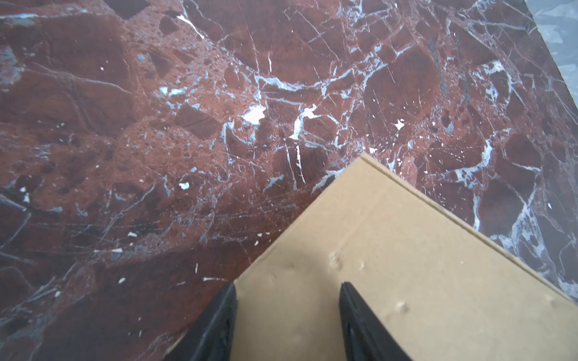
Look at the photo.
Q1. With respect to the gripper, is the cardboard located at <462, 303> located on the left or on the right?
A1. Right

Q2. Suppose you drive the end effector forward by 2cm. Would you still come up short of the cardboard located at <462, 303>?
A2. No

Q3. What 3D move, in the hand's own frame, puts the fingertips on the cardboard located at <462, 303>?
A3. Right by 9.7cm, down by 2.0cm, forward by 0.8cm

